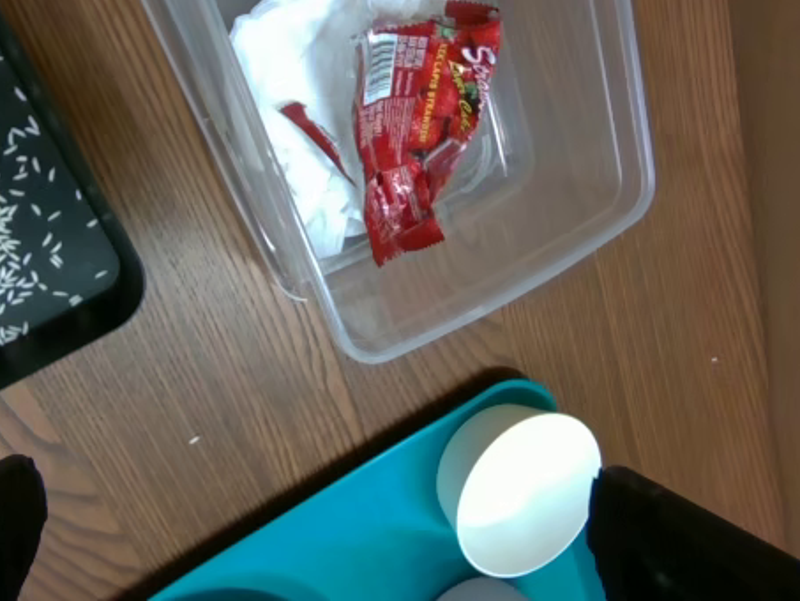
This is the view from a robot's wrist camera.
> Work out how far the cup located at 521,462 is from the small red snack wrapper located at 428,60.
26.2 cm
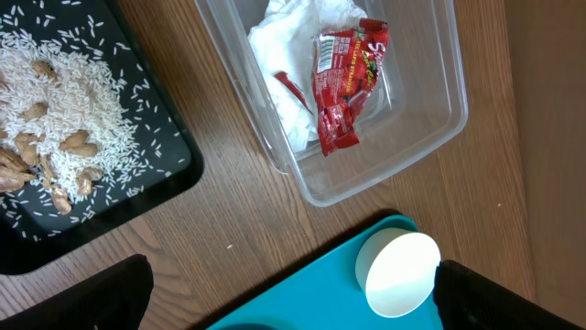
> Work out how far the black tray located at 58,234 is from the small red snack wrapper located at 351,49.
32.0 cm
